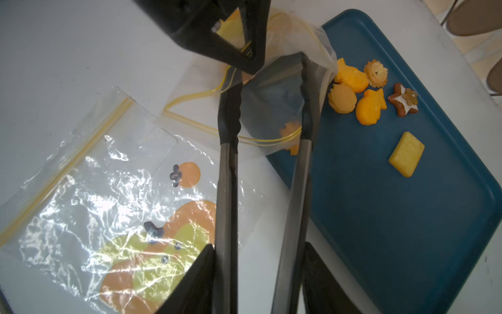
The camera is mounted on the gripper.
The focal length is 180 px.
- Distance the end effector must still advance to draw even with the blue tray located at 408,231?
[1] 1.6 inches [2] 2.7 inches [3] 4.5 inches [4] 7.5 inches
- 3
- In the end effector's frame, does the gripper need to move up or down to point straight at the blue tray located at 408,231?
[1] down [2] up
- 1
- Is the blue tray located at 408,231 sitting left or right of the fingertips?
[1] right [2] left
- 1
